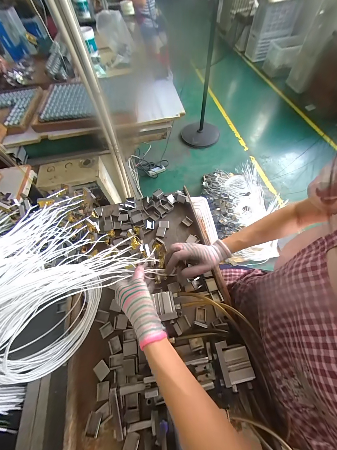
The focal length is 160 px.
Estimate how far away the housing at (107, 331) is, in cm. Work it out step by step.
Endpoints: (100, 334), (112, 326)
Actual size ≈ 3.6 cm
Size in pixels = √((112 - 100)² + (334 - 326)²) = 14 px
Distance from the camera = focal length · actual size / size in pixels = 160 · 3.6 / 14 = 41.1 cm
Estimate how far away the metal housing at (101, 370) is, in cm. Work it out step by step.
Endpoints: (96, 364), (105, 377)
Actual size ≈ 3.6 cm
Size in pixels = √((105 - 96)² + (377 - 364)²) = 16 px
Distance from the camera = focal length · actual size / size in pixels = 160 · 3.6 / 16 = 36.0 cm
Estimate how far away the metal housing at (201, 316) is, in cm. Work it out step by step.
Endpoints: (201, 307), (202, 327)
Actual size ≈ 5.1 cm
Size in pixels = √((202 - 201)² + (327 - 307)²) = 20 px
Distance from the camera = focal length · actual size / size in pixels = 160 · 5.1 / 20 = 40.8 cm
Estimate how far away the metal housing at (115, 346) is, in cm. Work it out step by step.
Endpoints: (113, 337), (117, 353)
Actual size ≈ 4.1 cm
Size in pixels = √((117 - 113)² + (353 - 337)²) = 16 px
Distance from the camera = focal length · actual size / size in pixels = 160 · 4.1 / 16 = 41.0 cm
